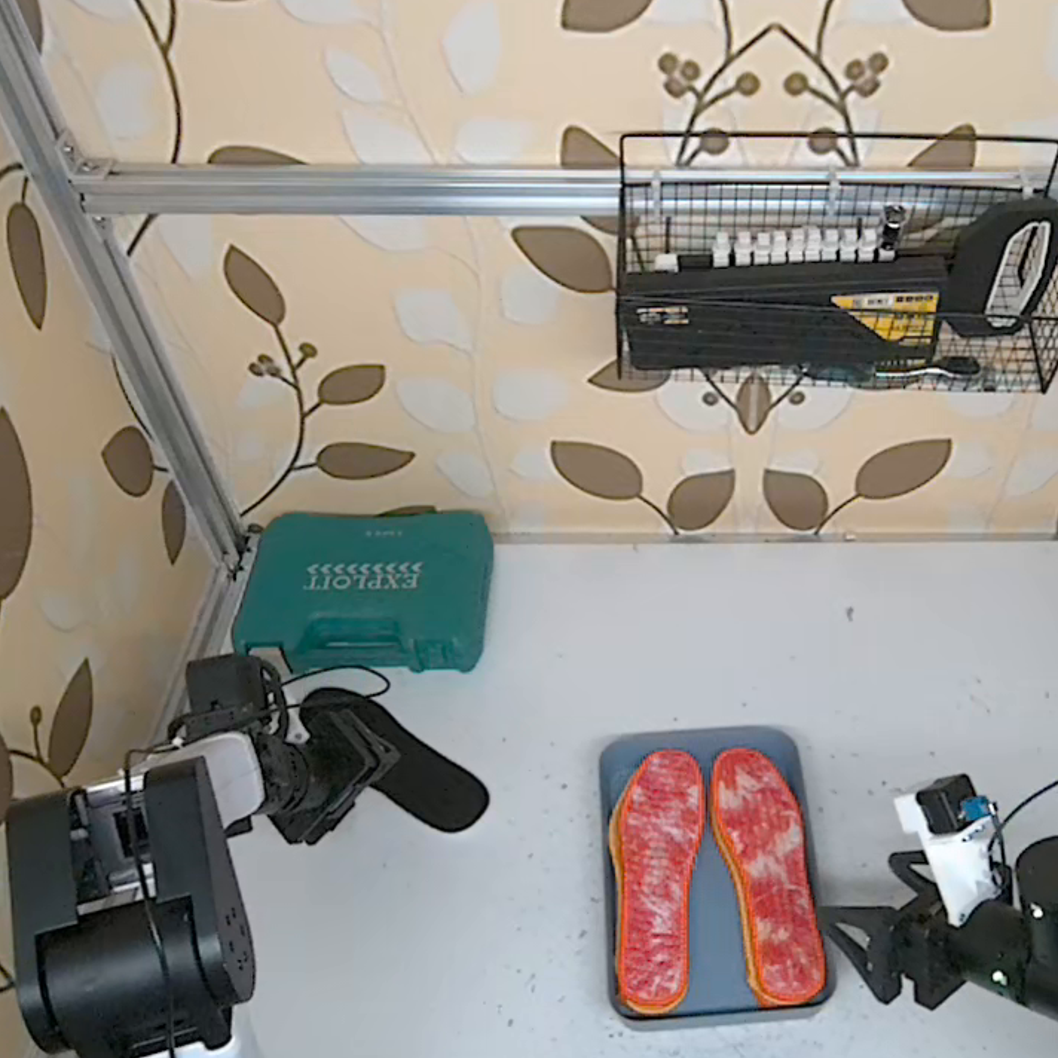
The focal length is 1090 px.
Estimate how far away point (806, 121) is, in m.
0.902
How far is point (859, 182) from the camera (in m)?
0.917
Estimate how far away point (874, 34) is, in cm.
84.9
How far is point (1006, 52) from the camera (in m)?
0.862
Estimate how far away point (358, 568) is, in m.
1.141
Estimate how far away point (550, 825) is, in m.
1.007
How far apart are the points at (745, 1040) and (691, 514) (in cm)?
59.0
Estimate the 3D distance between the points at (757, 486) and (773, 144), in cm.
38.1
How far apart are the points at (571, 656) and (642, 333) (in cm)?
38.0
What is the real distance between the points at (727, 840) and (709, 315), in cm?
44.5
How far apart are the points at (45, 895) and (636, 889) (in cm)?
49.7
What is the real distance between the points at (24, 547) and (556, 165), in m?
0.550
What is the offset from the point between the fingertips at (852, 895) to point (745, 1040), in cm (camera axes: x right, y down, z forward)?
-7.5, 13.3, 7.1
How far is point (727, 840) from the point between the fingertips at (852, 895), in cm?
17.9
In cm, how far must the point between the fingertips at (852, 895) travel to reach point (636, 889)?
20.5
